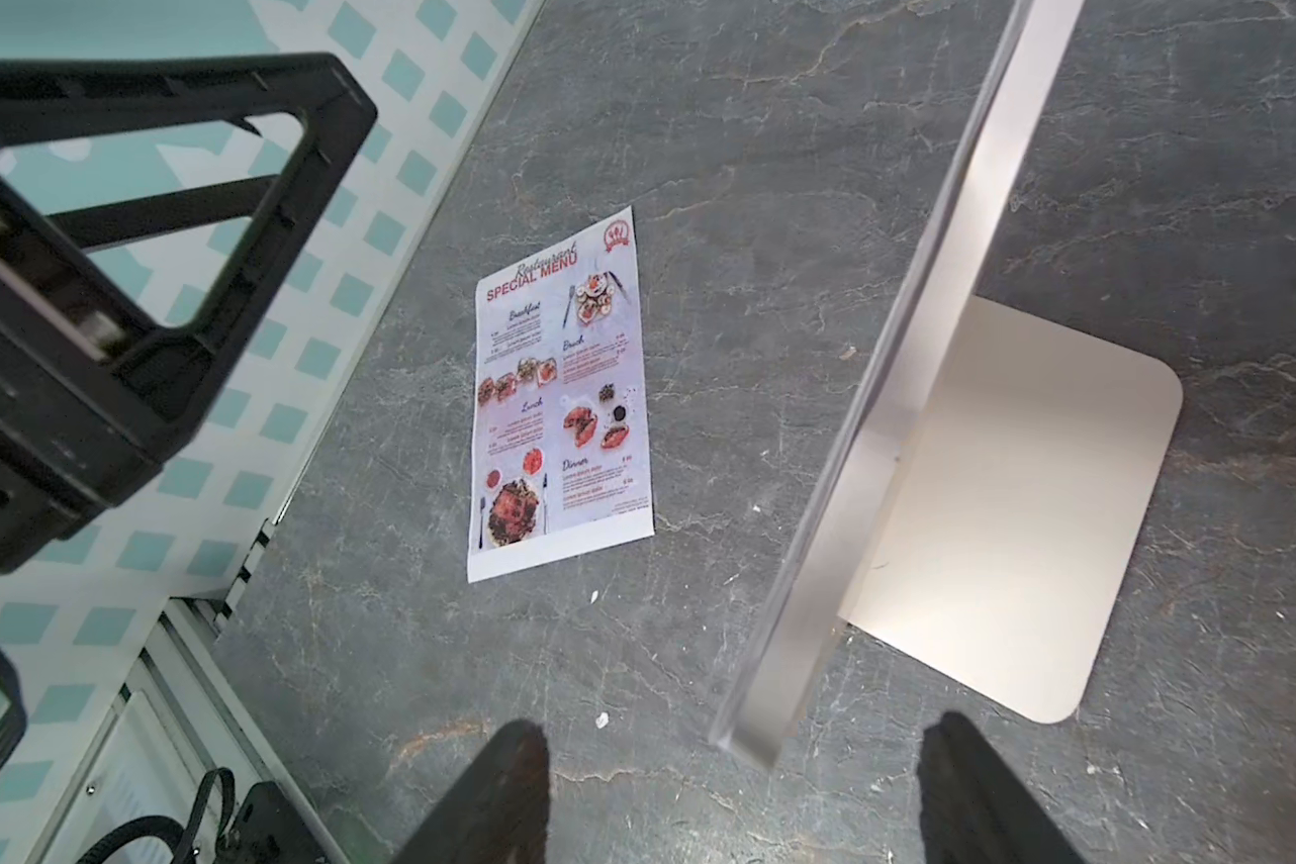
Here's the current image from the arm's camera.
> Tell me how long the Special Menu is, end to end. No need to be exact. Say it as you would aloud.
twenty-one centimetres
